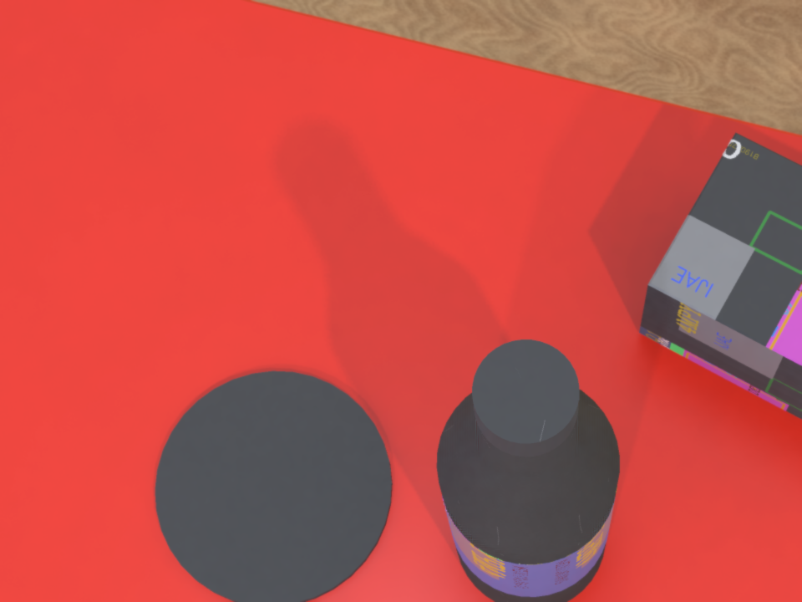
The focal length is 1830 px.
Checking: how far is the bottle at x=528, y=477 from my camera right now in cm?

54.7 centimeters

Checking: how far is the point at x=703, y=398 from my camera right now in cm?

74.3 centimeters

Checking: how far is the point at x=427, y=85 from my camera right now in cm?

79.2 centimeters

